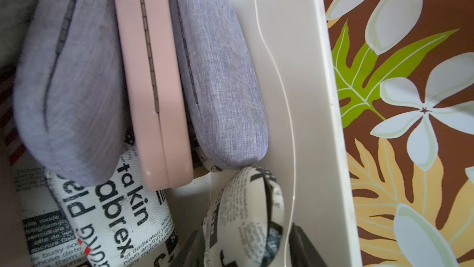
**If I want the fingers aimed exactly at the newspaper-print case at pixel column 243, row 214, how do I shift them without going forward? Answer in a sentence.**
Move 0.0 cm left and 1.4 cm up to align with the newspaper-print case.

